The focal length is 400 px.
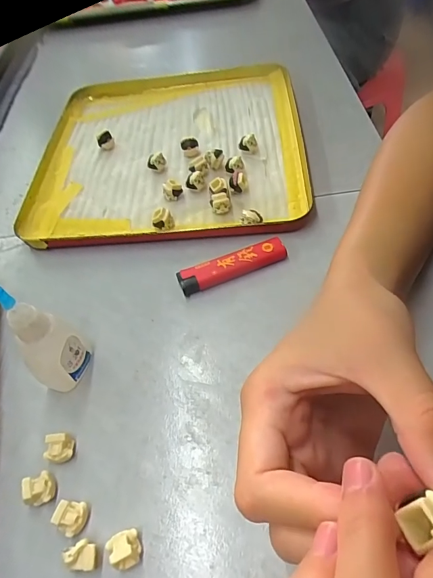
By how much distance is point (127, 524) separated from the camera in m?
0.198

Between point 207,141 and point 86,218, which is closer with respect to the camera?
point 86,218

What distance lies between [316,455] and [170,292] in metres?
0.158

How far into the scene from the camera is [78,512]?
0.198 metres

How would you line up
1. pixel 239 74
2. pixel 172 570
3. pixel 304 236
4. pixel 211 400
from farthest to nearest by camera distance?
pixel 239 74 > pixel 304 236 > pixel 211 400 > pixel 172 570

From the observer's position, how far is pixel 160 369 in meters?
0.250

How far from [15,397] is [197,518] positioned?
0.133 meters

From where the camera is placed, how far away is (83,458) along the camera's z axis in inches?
8.71

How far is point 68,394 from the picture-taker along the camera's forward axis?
245 millimetres

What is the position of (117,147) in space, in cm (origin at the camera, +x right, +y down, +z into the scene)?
(-9.6, -13.8, 38.7)

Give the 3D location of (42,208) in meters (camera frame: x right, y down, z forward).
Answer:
(-0.149, -0.070, 0.342)

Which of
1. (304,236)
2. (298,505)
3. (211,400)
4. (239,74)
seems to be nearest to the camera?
(298,505)

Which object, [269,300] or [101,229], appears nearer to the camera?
[269,300]

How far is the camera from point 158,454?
21.9 cm

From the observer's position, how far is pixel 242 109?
1.303ft

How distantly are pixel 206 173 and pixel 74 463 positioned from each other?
24.7 centimetres

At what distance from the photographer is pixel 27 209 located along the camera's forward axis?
33.4 centimetres

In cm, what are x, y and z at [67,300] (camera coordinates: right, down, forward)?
(-10.9, 0.9, 29.0)

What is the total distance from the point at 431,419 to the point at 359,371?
0.029 meters

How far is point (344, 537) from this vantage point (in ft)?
0.318

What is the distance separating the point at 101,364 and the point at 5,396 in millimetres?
60

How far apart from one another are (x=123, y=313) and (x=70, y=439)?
0.293 ft
